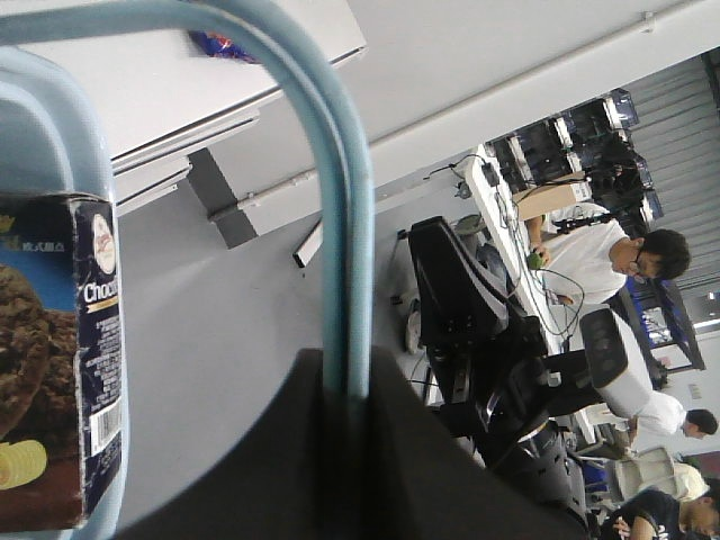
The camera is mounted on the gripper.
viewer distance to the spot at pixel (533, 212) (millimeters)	2158
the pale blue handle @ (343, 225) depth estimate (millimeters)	94
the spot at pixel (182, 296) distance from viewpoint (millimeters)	1470
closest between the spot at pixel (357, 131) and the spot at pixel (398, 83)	spot at pixel (357, 131)
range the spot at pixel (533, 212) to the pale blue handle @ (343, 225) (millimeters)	2191
